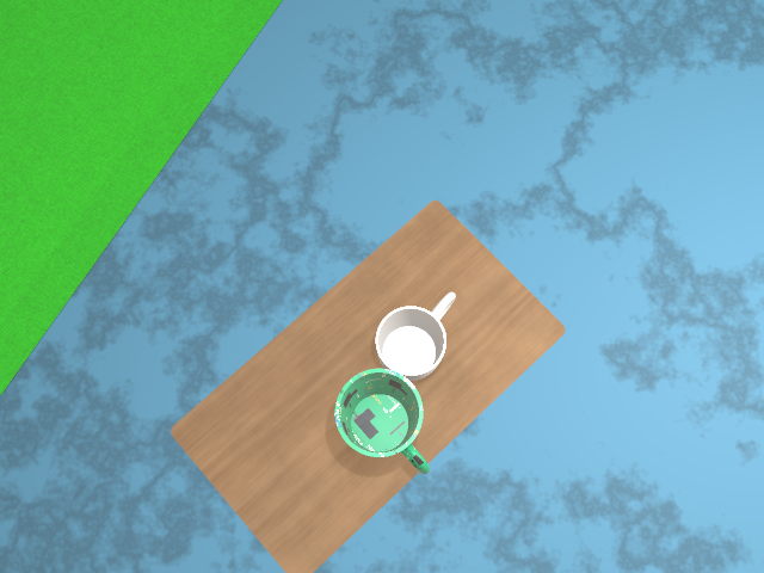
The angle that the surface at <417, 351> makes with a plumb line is 90 degrees.
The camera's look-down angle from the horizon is 74 degrees.
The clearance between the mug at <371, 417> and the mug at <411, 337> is 7 mm.
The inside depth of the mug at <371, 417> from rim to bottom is 107 mm.
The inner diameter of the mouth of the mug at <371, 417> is 82 mm.
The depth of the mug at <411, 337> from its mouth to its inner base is 67 mm.
